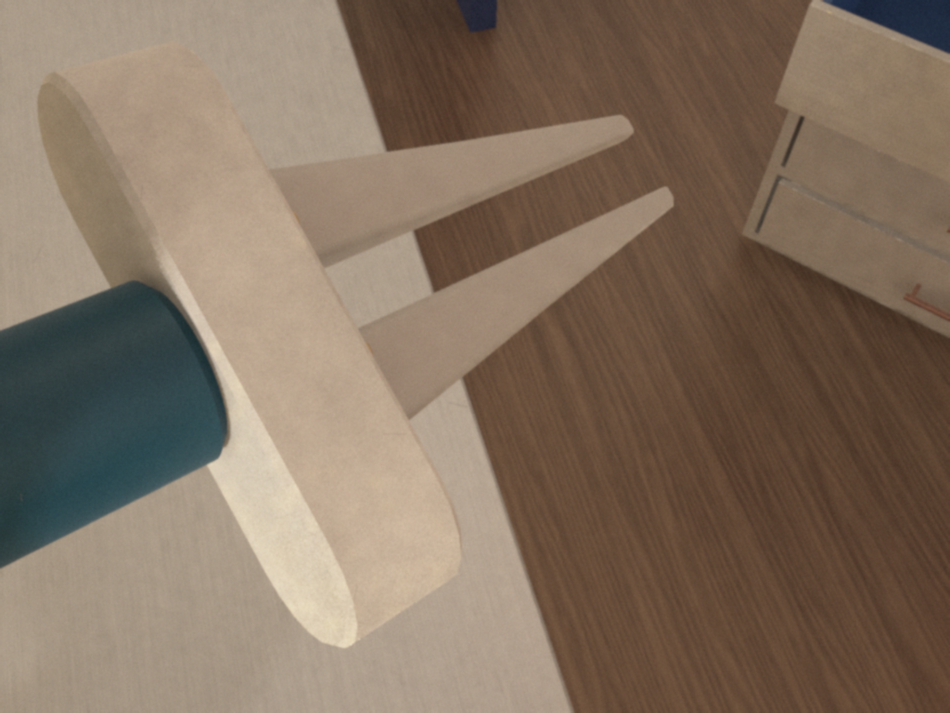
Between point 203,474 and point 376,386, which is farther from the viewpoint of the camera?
point 203,474

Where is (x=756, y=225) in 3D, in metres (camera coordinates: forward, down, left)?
(1.623, -0.213, -0.457)

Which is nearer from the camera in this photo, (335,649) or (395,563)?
(395,563)

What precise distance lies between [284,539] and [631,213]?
13.9 centimetres

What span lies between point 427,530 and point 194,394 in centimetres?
5.7

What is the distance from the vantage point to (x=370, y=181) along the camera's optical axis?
9.92 inches

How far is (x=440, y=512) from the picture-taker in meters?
0.216

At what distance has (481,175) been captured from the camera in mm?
270

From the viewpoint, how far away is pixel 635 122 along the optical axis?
5.878ft

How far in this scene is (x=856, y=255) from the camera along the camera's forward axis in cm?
152.8

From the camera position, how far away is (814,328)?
1560 millimetres

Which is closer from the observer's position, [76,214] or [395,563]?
[395,563]

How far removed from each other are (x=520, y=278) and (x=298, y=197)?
0.062 m

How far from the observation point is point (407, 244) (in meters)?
0.667

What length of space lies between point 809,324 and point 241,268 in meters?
1.468

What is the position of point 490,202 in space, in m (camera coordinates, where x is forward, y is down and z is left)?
(1.687, -0.259, -0.026)

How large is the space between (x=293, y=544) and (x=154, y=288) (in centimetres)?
6.3

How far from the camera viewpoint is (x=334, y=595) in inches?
8.16

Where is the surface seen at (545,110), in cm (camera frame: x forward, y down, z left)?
(180.5, -44.5, -12.8)

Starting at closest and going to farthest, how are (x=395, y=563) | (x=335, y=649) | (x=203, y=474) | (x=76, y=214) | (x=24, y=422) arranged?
(x=24, y=422) → (x=395, y=563) → (x=76, y=214) → (x=335, y=649) → (x=203, y=474)

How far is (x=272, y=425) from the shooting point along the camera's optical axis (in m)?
0.205

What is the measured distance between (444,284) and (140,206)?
1.390 m

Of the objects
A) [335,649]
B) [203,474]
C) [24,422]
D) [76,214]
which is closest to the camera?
[24,422]
